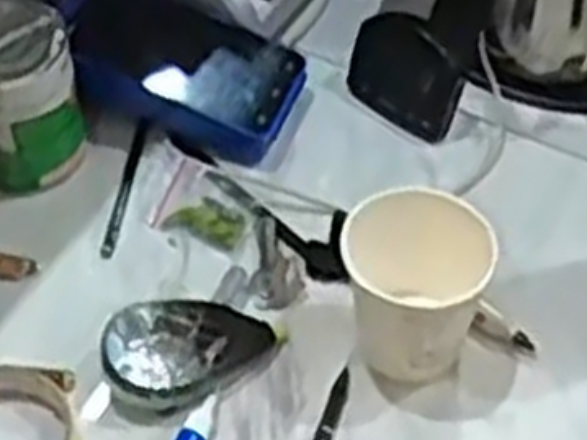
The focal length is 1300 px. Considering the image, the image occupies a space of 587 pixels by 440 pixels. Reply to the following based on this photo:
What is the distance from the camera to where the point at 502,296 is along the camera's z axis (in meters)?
0.747

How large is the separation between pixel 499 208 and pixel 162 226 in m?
0.203

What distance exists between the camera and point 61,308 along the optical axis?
758mm

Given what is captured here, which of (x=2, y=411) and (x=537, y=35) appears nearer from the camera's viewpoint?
(x=2, y=411)

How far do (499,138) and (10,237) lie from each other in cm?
31.2

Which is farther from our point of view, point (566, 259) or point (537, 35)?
point (537, 35)

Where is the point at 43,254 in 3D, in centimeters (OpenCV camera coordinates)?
(-15.2, 2.1, 78.7)

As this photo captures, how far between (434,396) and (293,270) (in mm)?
109

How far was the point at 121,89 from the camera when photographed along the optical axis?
32.14 inches

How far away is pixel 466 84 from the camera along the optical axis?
0.867 metres

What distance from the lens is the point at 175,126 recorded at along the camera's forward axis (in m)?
0.819

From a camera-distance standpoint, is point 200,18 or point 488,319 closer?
point 488,319

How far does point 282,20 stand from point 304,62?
0.052 metres

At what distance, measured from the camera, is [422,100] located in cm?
86.0

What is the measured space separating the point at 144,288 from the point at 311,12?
0.262 m

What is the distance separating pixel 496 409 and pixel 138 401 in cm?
19.4

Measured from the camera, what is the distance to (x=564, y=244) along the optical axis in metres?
0.777

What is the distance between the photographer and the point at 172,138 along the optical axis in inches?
32.60

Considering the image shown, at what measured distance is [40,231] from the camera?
79.6 cm

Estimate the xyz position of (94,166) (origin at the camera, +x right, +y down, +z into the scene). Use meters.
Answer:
(-0.128, -0.035, 0.829)

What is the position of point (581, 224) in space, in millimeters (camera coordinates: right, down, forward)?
(172, 2, 787)
